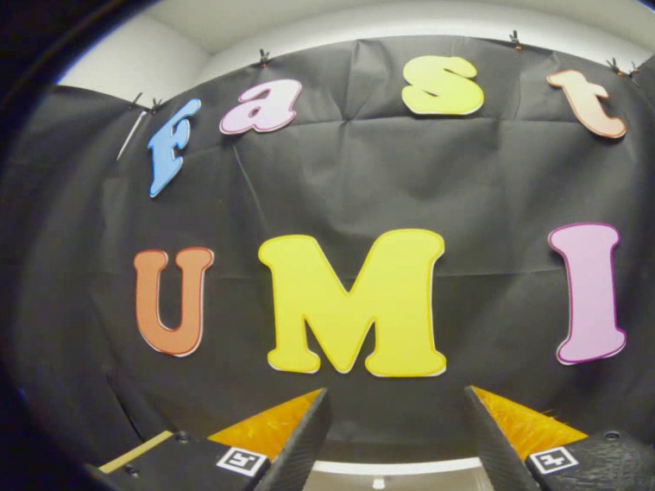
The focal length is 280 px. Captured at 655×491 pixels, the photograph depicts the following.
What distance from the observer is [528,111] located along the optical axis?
436 millimetres

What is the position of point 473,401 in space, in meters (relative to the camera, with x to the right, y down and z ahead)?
(0.073, 0.095, 0.108)

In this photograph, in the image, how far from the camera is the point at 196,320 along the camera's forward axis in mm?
570

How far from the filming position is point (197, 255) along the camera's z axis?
0.606m

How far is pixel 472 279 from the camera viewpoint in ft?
1.373

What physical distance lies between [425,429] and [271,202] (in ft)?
1.984

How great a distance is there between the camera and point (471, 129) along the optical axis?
479mm

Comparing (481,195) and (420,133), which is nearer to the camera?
(481,195)

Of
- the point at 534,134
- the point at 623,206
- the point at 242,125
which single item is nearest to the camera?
the point at 623,206

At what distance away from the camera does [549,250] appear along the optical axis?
1.222ft

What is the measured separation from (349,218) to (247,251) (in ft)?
0.742

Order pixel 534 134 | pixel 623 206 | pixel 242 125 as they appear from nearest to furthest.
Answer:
pixel 623 206 → pixel 534 134 → pixel 242 125

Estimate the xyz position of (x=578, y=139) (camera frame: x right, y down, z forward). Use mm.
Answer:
(522, -303, 373)

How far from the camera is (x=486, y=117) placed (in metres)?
0.473

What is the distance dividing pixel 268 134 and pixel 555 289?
2.393 ft

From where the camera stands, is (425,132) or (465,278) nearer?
(465,278)

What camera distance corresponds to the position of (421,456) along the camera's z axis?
1.233 ft

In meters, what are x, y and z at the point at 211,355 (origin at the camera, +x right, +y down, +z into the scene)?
(-0.281, 0.267, 0.543)

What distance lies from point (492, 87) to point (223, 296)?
32.73 inches

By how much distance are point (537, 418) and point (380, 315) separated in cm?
38.9

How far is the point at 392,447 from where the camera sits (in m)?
0.400

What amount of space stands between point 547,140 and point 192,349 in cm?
96.5
